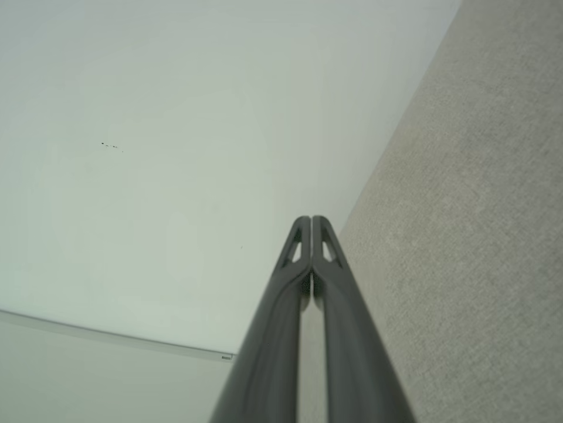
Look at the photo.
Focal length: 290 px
The spot at pixel (x=199, y=213) sits 29.4 inches from the camera.
Relative to the camera, the spot at pixel (x=543, y=360) sits at a depth of 5.0 inches.
Along the camera's viewing axis, the spot at pixel (x=341, y=185) is 26.1 inches out.
The distance between the lens and the spot at pixel (x=481, y=42) is 9.3 inches.
